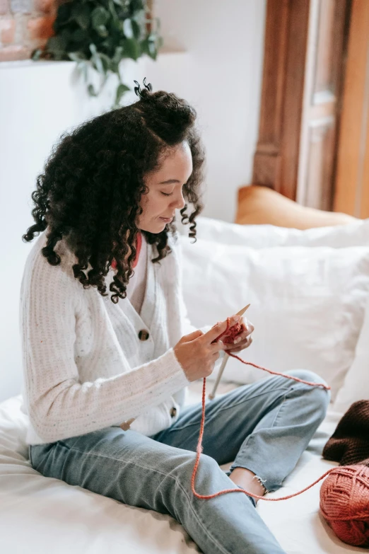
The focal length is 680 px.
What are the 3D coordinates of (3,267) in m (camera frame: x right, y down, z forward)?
(-0.45, -0.02, 1.69)

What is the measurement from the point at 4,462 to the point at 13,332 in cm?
46

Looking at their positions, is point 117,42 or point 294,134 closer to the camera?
point 117,42

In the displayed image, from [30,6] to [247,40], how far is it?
82 centimetres

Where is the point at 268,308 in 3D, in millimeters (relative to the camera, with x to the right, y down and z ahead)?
(214, 79, 1733)

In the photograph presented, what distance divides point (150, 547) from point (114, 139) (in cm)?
69

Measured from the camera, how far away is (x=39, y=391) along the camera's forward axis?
47.7 inches

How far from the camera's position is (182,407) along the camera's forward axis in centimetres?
155

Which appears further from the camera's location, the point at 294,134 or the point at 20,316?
the point at 294,134

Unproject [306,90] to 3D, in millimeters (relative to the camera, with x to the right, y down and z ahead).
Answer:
(411, -626, 2307)

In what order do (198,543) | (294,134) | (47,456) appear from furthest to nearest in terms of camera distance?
(294,134) → (47,456) → (198,543)

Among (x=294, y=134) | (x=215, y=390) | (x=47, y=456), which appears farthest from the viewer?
(x=294, y=134)

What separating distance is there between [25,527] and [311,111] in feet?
5.73

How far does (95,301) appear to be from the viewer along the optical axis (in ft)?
4.24

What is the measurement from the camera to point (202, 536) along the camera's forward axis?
1099mm

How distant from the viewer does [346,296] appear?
171 centimetres

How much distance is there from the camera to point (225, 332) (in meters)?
1.30

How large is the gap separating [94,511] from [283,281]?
0.81 meters

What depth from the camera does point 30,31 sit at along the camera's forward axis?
1771 mm

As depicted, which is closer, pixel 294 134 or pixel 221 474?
pixel 221 474

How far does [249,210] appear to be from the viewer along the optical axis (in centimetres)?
221

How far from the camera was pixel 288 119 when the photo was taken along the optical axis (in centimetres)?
234

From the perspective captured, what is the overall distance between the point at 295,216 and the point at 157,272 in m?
0.76
